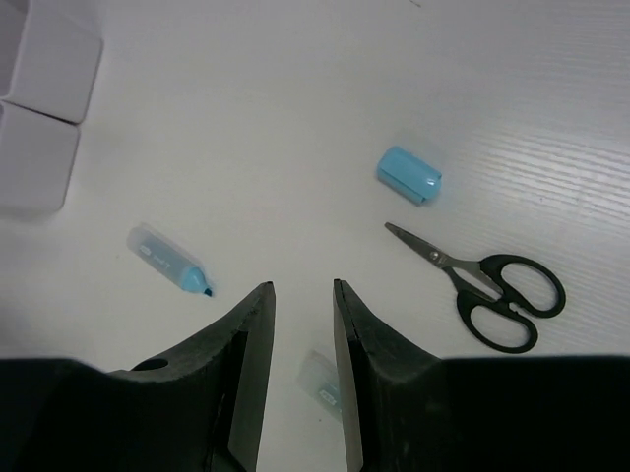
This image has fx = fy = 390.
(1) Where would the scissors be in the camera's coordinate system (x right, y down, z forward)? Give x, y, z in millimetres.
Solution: (106, 20, 242)
